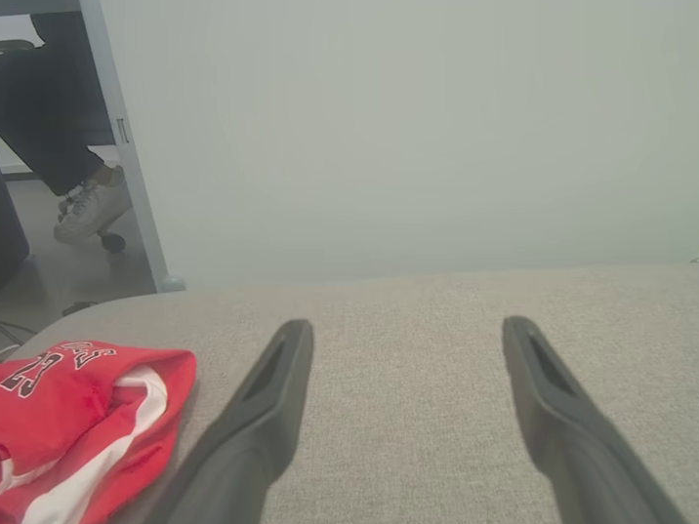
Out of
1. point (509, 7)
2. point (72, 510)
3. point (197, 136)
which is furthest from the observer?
point (197, 136)

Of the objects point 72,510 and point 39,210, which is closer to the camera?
point 72,510

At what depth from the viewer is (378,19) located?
0.696m

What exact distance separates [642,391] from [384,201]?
556mm

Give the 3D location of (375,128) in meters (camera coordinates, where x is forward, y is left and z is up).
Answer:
(0.755, -0.041, 0.204)

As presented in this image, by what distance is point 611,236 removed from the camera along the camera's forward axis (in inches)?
31.35

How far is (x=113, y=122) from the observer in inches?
30.93

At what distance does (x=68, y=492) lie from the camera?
0.783ft

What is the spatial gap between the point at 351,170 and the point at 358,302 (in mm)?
367

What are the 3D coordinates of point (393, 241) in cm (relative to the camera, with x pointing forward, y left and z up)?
(83.0, -7.7, 3.5)

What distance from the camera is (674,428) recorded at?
0.263 meters

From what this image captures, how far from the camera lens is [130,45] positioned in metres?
0.738

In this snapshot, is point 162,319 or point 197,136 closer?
point 162,319

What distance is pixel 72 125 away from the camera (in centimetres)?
160.2

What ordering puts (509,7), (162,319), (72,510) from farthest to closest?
(509,7) → (162,319) → (72,510)

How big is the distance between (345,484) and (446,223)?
0.602 m

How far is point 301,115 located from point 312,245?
0.210 m

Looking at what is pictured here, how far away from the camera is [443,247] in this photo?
32.59 inches

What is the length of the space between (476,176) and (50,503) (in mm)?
689

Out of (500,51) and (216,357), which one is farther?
(500,51)

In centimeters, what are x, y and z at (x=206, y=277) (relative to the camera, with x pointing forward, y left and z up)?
(87.6, 24.4, -2.8)

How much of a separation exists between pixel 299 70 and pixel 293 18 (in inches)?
2.66

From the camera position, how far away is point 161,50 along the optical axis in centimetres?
73.7
